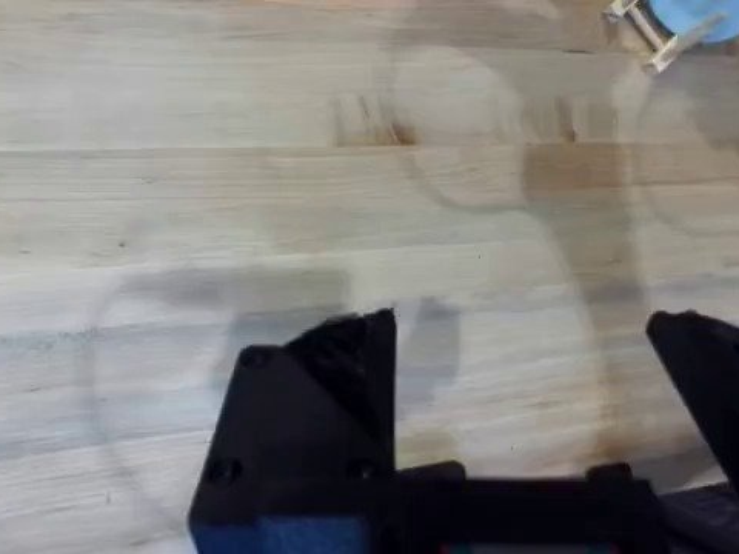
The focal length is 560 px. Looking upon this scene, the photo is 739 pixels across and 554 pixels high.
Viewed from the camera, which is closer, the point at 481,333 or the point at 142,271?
the point at 142,271

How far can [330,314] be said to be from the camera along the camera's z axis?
483 millimetres

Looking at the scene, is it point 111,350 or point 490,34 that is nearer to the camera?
point 111,350

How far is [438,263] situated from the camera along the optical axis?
507 millimetres

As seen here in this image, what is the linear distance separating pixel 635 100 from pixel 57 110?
20.62 inches

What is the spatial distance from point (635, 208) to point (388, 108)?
10.55 inches

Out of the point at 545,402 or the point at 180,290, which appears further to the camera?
the point at 545,402

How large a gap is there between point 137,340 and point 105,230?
0.090 metres

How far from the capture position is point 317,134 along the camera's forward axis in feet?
1.600

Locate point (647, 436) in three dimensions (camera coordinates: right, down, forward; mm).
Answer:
(279, 160, 547)

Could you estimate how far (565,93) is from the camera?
1.775 ft

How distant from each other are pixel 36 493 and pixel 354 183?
1.135ft

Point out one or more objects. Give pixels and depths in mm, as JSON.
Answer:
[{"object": "rack", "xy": [644, 36], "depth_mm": 557}]

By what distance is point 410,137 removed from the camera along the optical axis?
0.506 m

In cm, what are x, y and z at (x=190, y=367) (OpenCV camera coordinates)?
(-14.4, 7.3, 45.9)

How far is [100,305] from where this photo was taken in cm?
44.6

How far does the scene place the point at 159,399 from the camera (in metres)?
0.453

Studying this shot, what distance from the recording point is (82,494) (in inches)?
17.27
